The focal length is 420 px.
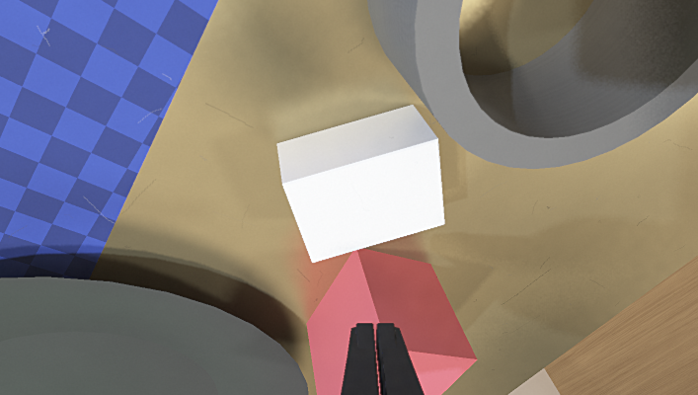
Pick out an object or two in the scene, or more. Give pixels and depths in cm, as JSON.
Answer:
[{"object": "plate", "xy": [95, 357], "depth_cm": 21.1}, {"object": "block", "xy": [363, 182], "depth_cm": 14.7}]

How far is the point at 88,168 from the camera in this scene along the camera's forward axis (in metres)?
0.153

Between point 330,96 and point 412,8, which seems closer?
point 412,8

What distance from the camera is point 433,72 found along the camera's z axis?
10.5 centimetres

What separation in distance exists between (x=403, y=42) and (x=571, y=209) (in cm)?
15.7

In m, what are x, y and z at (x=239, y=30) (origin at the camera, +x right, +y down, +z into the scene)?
(-0.035, -0.054, 0.134)

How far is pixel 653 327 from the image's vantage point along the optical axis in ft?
6.831

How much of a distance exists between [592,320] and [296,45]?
27.5 centimetres

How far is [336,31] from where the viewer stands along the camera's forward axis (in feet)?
0.463

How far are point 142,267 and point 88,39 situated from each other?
0.100m

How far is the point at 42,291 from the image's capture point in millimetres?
163

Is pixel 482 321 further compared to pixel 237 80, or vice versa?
pixel 482 321

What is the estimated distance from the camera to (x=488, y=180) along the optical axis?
197mm

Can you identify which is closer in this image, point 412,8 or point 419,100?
point 412,8

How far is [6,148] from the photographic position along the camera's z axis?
0.466 feet

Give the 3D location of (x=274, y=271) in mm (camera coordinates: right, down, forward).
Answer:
(-36, 35, 205)

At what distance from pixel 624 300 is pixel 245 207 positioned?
0.850 feet

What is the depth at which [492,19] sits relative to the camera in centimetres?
15.0
